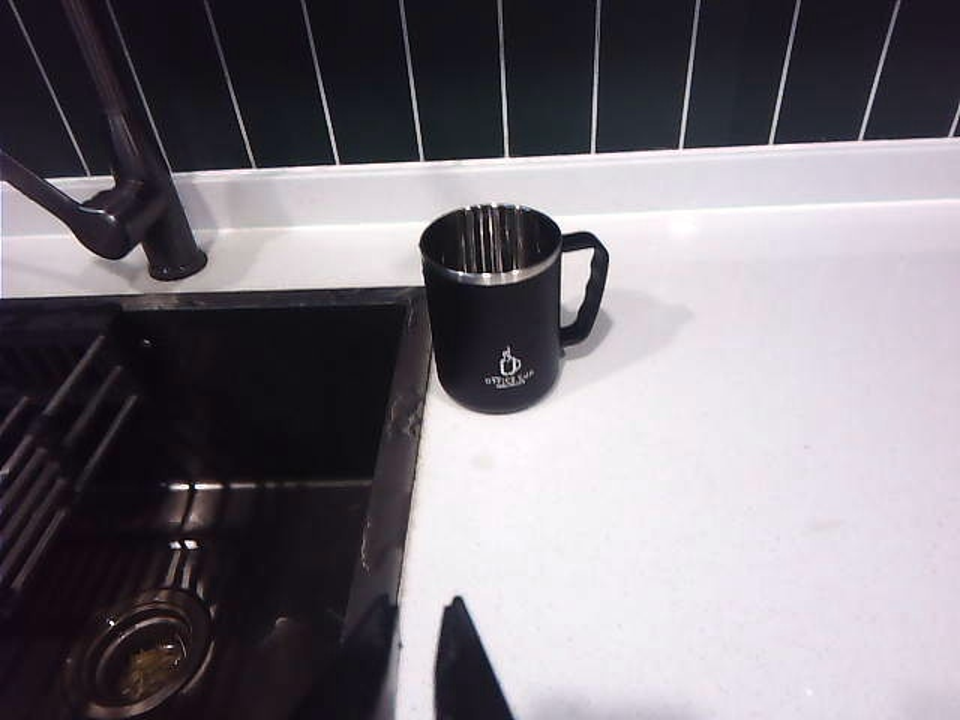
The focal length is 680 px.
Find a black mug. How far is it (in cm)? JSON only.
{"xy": [491, 255], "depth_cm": 44.7}
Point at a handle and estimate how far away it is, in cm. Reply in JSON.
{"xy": [575, 333], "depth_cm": 45.8}
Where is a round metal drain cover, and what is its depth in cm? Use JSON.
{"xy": [141, 651], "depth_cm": 55.7}
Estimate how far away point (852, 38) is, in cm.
54.5
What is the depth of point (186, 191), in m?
0.631
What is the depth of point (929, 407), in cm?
42.5
